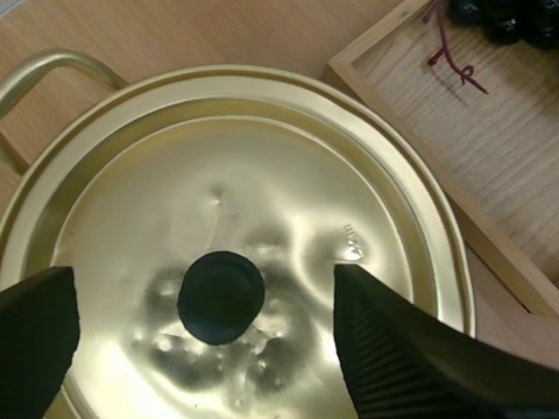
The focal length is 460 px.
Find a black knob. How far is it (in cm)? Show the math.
Pixel: (220, 297)
Endpoints: (185, 274), (253, 319)
Size in pixels = sqrt((253 - 185)^2 + (319 - 274)^2) = 82 px
Physical size ≈ 2.4 cm
Distance = focal length * physical size / size in pixels = 460 * 2.4 / 82 = 13.5 cm
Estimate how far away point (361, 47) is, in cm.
22.4
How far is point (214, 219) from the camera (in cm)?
16.2
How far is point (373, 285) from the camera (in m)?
0.10
